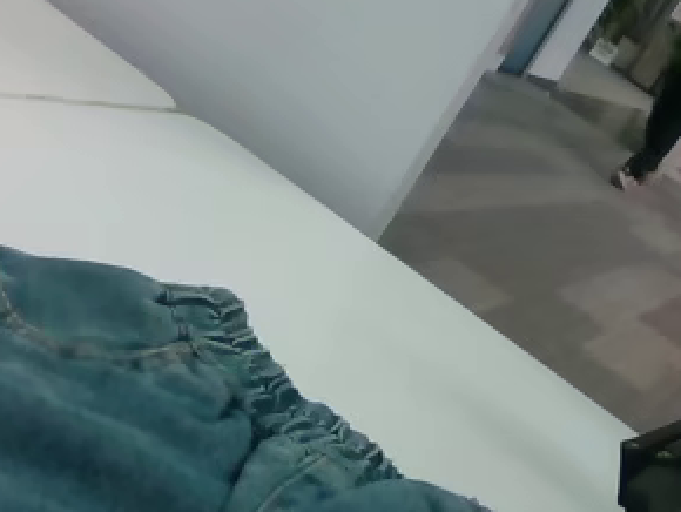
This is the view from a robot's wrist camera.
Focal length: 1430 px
What's the z-distance of the point at 325,177 from the camera, in centimetres? Answer in JSON.
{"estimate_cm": 94}
What is the distance between the camera and the waist at 318,454, in centimetres? Answer in JSON.
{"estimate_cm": 50}
Guess how far the point at 97,419 is from the lens. Answer in centimetres. Answer in JSON.
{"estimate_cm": 43}
Give me the direct distance from the point at 414,64 to the waist at 318,454. Answer in centimetres. Answer in JSON.
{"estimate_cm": 45}
So how far is the point at 351,66 from the point at 376,322, in centimetres? Answer in JSON.
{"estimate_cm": 24}
Estimate the true distance between the point at 325,177 and the point at 97,419. Answer in centimetres. Answer in JSON.
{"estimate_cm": 52}
between the point at 351,66 and the point at 109,301 which is further from camera
Answer in JSON.
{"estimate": "point at 351,66"}
